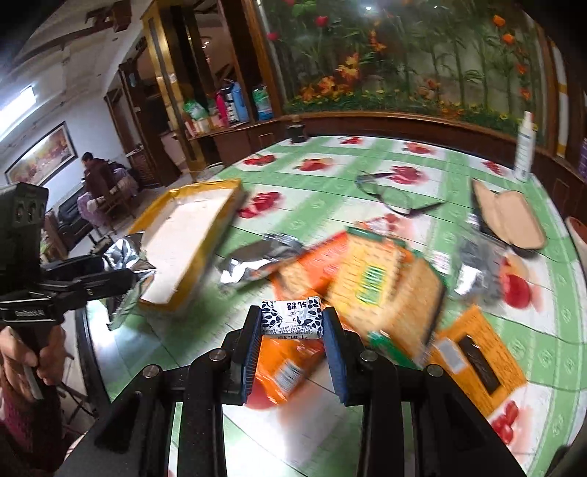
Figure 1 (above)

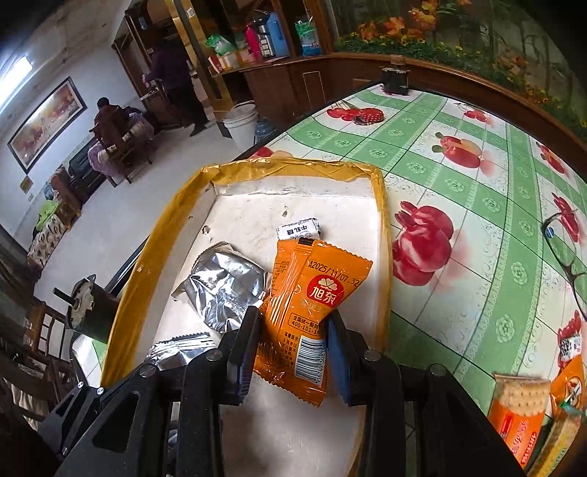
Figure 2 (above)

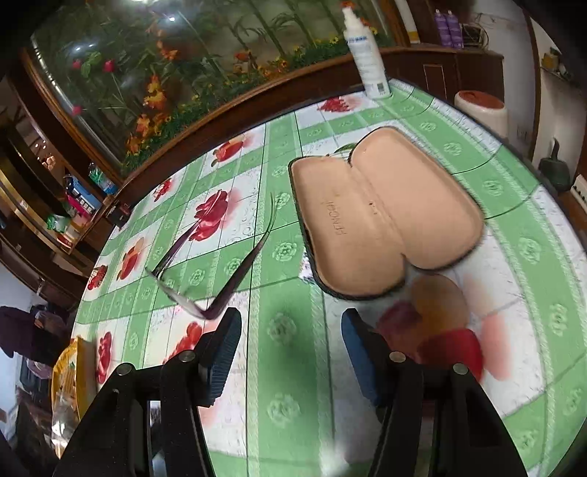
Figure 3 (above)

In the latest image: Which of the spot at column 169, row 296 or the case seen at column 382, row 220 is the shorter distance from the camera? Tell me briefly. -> The case seen at column 382, row 220, I think.
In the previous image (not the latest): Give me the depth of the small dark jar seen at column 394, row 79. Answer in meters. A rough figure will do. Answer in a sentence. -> I'd estimate 0.33 metres.
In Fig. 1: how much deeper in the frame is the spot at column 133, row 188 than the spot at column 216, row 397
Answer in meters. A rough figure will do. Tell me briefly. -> by 2.72 metres
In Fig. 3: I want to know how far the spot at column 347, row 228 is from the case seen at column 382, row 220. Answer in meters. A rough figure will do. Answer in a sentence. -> I get 0.03 metres.
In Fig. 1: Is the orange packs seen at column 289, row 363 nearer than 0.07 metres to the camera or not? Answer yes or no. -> no
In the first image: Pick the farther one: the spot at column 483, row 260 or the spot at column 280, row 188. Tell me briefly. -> Looks like the spot at column 280, row 188.
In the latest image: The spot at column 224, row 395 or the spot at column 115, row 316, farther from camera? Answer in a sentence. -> That's the spot at column 115, row 316.
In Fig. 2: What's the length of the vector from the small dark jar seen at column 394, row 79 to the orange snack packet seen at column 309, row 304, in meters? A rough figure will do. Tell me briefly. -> Somewhere around 0.49 metres.
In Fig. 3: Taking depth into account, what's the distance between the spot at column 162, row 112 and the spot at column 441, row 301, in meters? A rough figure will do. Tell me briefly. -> About 1.34 metres.
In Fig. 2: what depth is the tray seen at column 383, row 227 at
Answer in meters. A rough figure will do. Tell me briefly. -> Around 0.15 metres.
